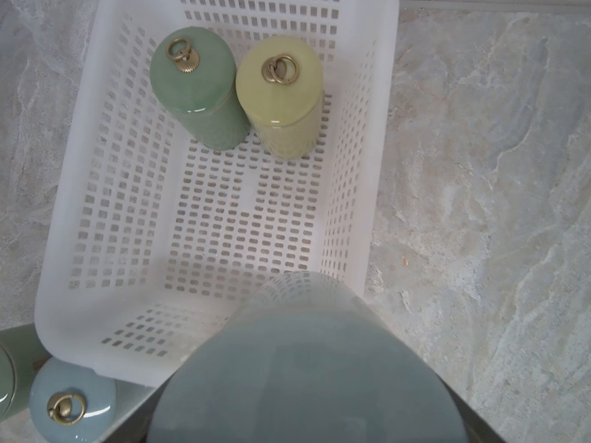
my fingertips and the blue canister at 72,397: how far apart?
(1) 53 centimetres (2) 117 centimetres (3) 24 centimetres
3
Is the tool tip closer to the yellow canister at 279,77 or the white basket at 179,221?
(1) the yellow canister (2) the white basket
1
how far left right up down to get on the green canister at 192,72
(1) right: 10 centimetres, up: 11 centimetres (2) right: 10 centimetres, down: 11 centimetres (3) left: 10 centimetres, up: 11 centimetres (4) left: 10 centimetres, down: 11 centimetres
3
Distance the end effector must still advance to draw level with the green canister at 192,72?
(1) 20 centimetres (2) 37 centimetres
1
